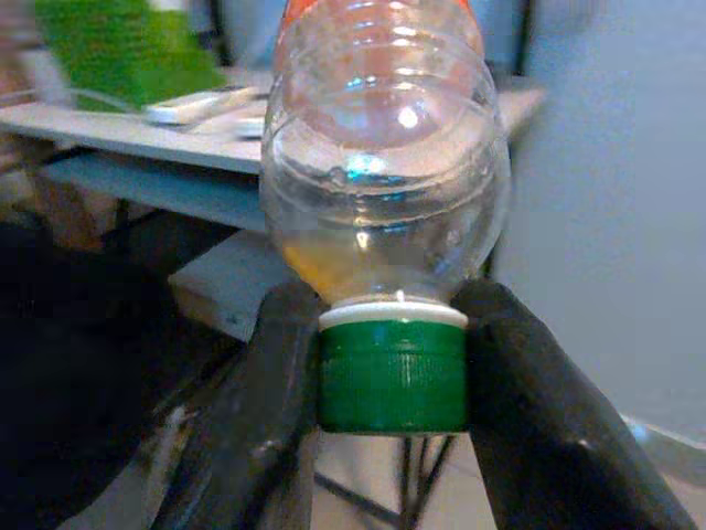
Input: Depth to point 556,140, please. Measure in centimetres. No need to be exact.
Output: Approximately 64 centimetres.
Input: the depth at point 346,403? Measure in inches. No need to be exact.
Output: Close to 3 inches.
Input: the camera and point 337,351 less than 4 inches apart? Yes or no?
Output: Yes.
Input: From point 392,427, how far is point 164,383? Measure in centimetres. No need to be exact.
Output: Somewhere around 54 centimetres.
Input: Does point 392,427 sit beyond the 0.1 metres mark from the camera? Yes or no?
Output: No.
